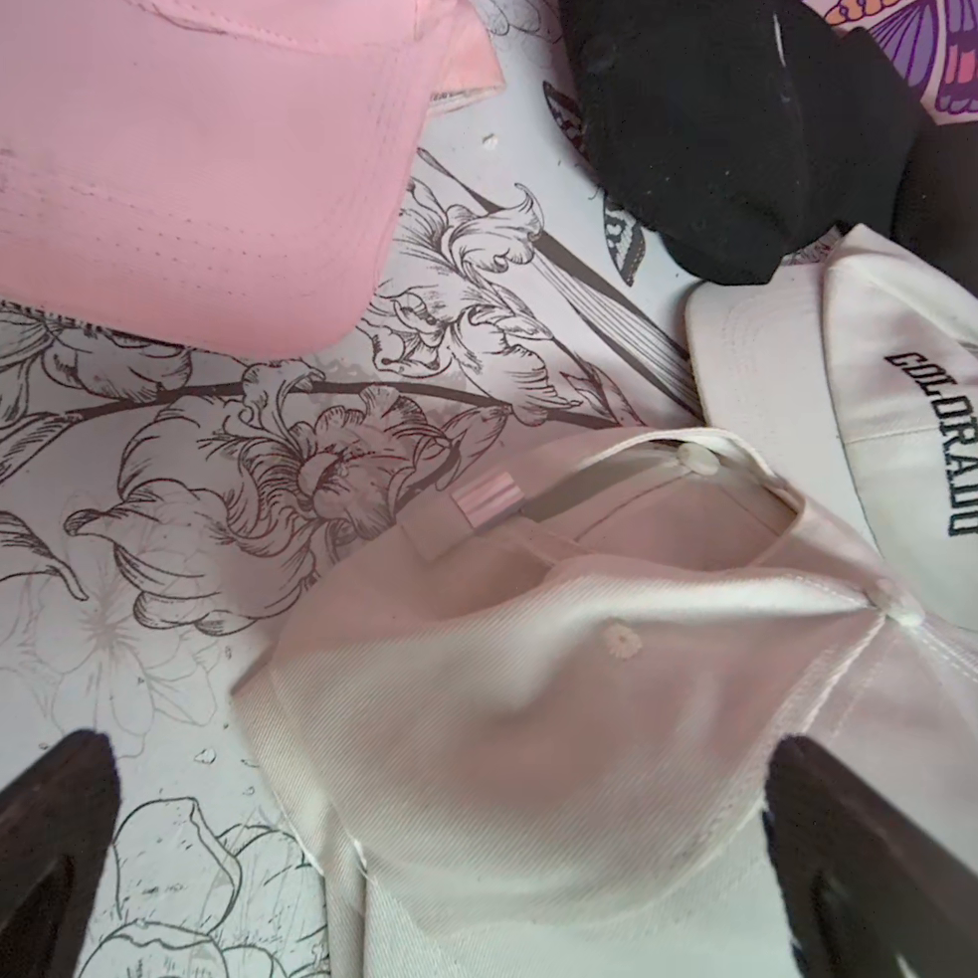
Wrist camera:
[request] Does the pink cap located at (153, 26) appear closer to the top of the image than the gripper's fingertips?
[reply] Yes.
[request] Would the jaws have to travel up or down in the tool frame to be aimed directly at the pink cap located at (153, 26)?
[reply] Up.
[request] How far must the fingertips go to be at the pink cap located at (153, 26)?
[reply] About 6.7 inches.
